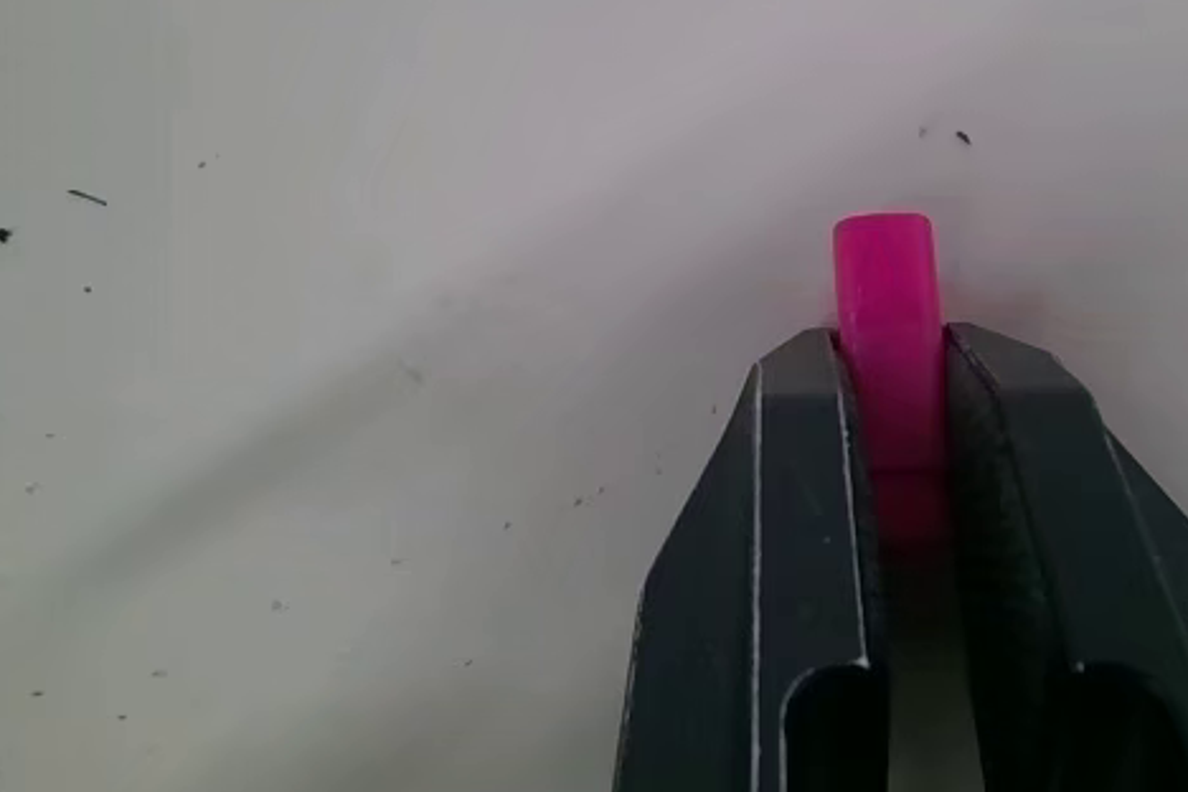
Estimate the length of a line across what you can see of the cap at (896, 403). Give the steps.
Physical size ≈ 3.0 cm
Edges: (882, 215), (907, 547)
Size in pixels = sqrt((907 - 882)^2 + (547 - 215)^2) = 333 px
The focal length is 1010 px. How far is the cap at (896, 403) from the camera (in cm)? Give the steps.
Depth = focal length * physical size / size in pixels = 1010 * 3.0 / 333 = 9.1 cm
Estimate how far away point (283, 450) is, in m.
0.102
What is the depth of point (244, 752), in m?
0.090
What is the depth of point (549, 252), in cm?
11.1
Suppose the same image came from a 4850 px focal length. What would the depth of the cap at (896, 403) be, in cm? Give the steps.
Depth = focal length * physical size / size in pixels = 4850 * 3.0 / 333 = 43.7 cm
